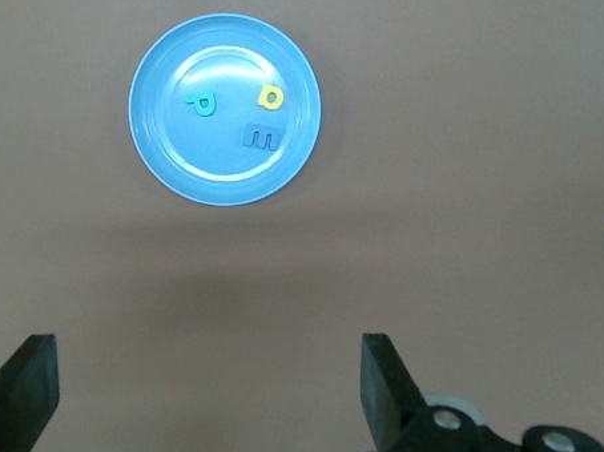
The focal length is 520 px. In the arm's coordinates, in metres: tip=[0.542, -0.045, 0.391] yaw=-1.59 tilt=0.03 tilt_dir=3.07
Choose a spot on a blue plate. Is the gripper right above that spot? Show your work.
Blue plate: at (213, 169)
Spot straight below the gripper: (235, 164)
Offset right in the image ≈ -0.023 m
Offset up in the image ≈ -0.004 m
Image right, in the arm's axes = (cos(yaw), sin(yaw)) = (cos(-1.59), sin(-1.59)) = (-0.019, -1.000)
Image up, in the arm's axes = (-sin(yaw), cos(yaw)) = (1.000, -0.019)
Move = offset right · image right + offset up · image up = -0.023 · (-0.019, -1.000) + (-0.004) · (1.000, -0.019) = (-0.004, 0.023) m
Goal = tip + move = (0.542, -0.045) + (-0.004, 0.023) = (0.538, -0.022) m
Length of the move = √((-0.004)² + 0.023²) = 0.023 m
Lined up (within 0.02 m)? 0.023 ≥ 0.02, so no
